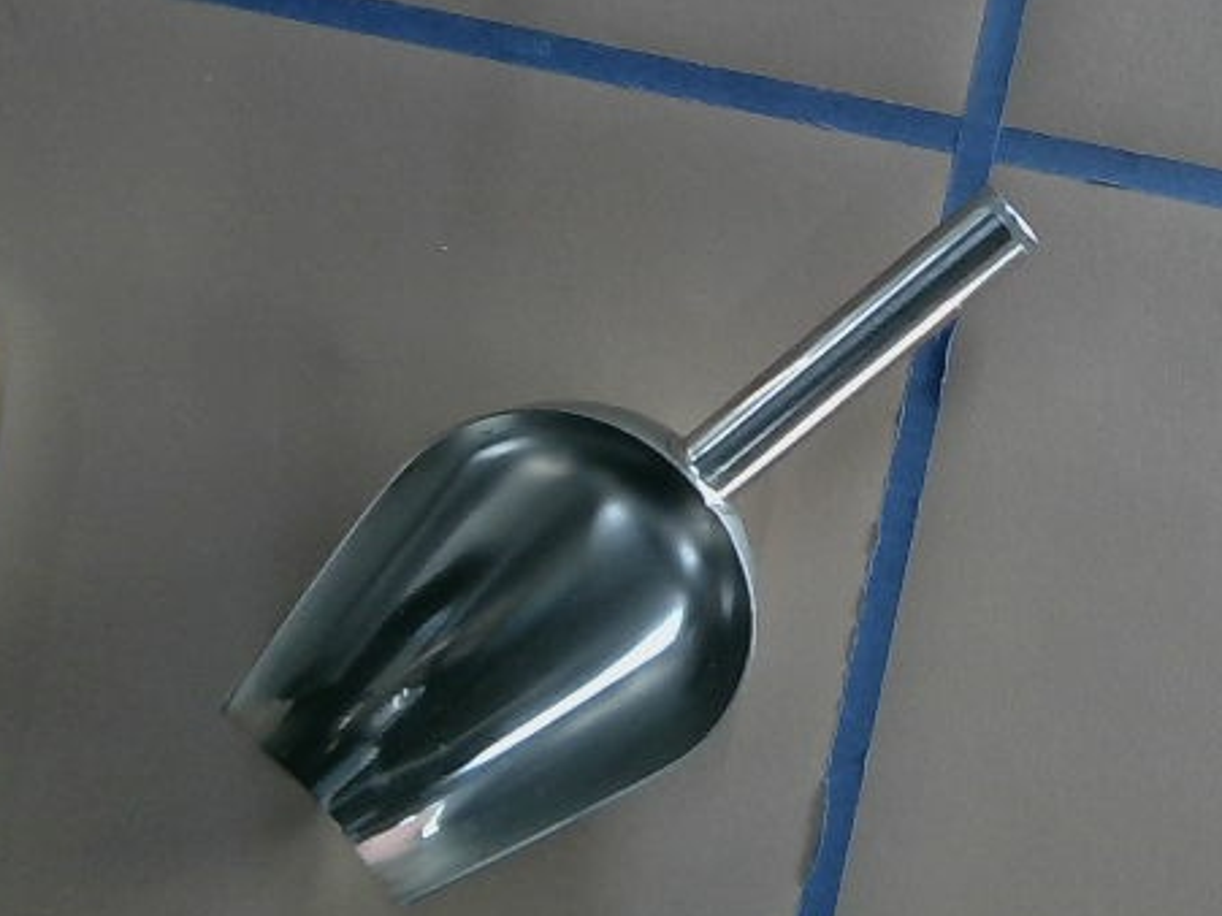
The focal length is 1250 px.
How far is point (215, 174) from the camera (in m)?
0.333
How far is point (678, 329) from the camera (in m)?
0.337
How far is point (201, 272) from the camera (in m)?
0.334
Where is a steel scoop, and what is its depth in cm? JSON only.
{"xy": [518, 638], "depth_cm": 30.7}
